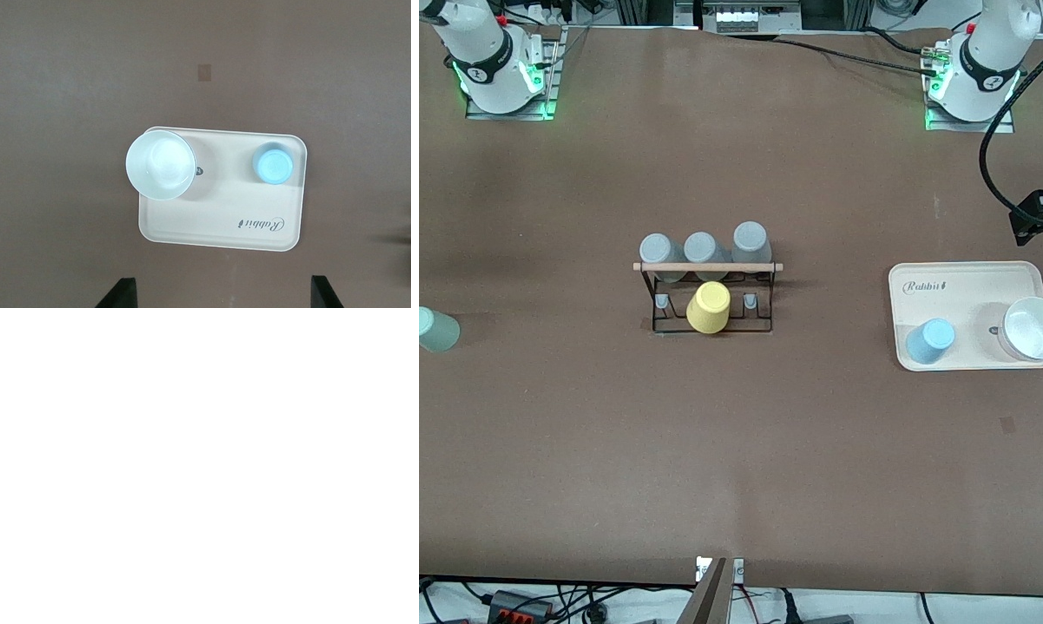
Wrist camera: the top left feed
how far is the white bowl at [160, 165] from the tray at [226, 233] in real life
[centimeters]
It comes to 17.7 cm.
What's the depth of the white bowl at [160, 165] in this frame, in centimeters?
Around 52.9 cm.
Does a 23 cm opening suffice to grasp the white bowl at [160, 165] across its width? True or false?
true
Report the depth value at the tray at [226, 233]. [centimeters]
Somewhere near 56.2 cm.
